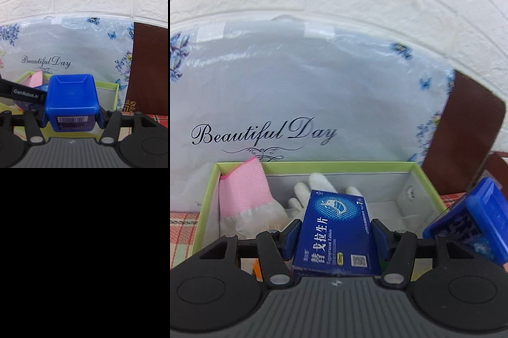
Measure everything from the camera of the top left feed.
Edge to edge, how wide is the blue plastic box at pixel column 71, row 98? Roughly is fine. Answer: 48 millimeters.
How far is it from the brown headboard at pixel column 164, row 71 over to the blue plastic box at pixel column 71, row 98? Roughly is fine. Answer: 258 millimeters.
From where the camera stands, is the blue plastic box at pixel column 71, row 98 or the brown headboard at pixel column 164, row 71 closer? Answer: The blue plastic box.
